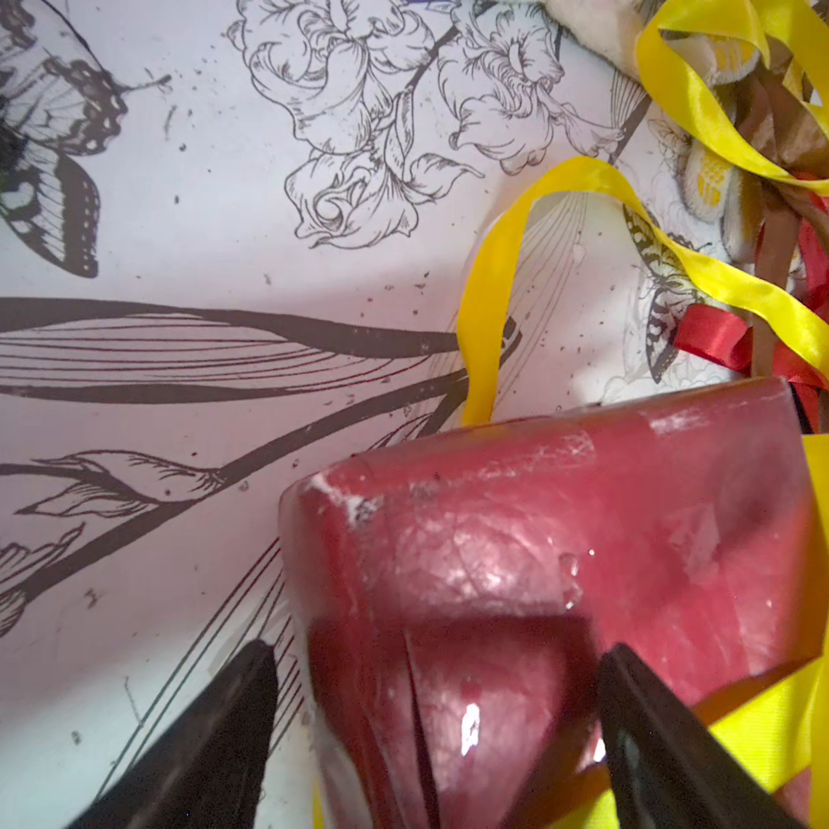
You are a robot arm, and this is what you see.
Operator: Looking through the wrist camera, do I go up or down to face the dark red gift box at column 490, row 550 head-on?
Robot: Up
Operator: Side offset from my fingertips to the dark red gift box at column 490, row 550, in meters?
Robot: Right: 0.009 meters
Operator: What's the depth to the dark red gift box at column 490, row 550, in meters?
Robot: Approximately 0.084 meters
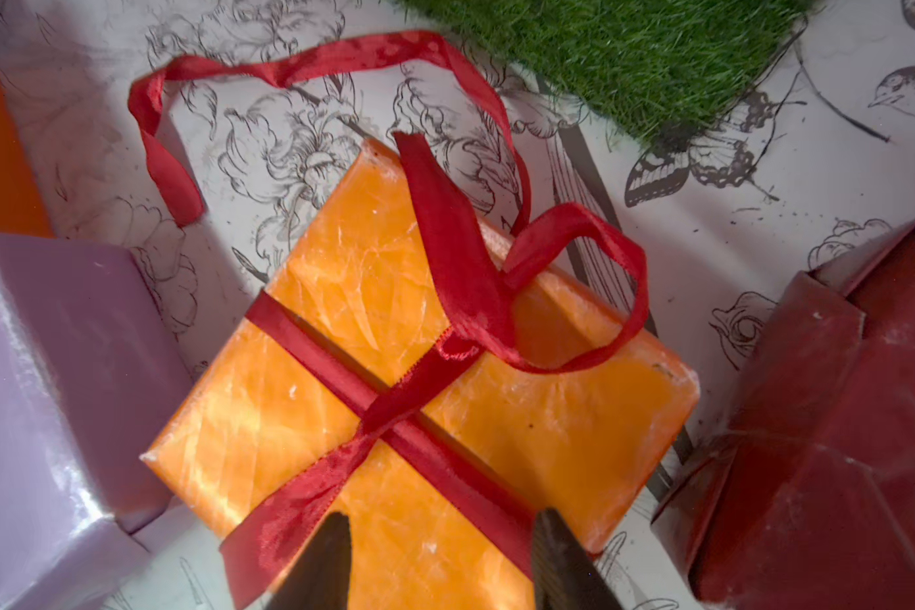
Operator: Looking through the wrist camera, do I go up or down to face the tied red ribbon bow at column 479, row 289 head-on?
Robot: Up
Operator: Side offset from my fingertips to the tied red ribbon bow at column 479, row 289, in meters?
Robot: Right: 0.011 meters
Operator: What's the depth to the dark red box at column 869, row 528, in meters?
Robot: Approximately 0.117 meters
